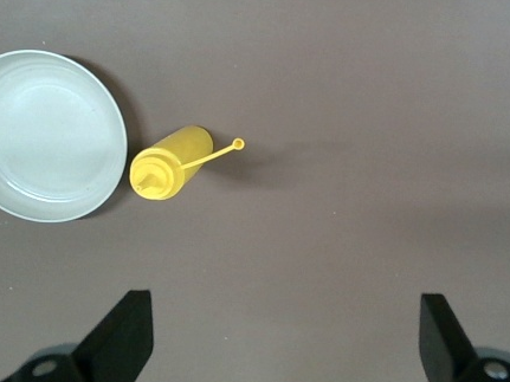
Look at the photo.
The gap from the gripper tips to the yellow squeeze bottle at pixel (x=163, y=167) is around 0.264 m.
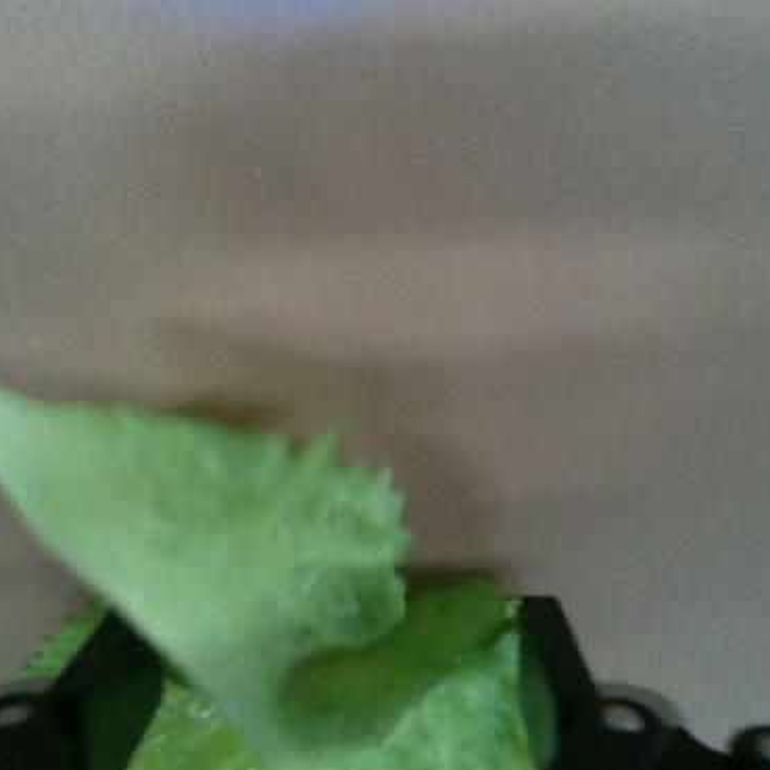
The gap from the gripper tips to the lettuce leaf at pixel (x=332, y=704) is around 0.035 m.
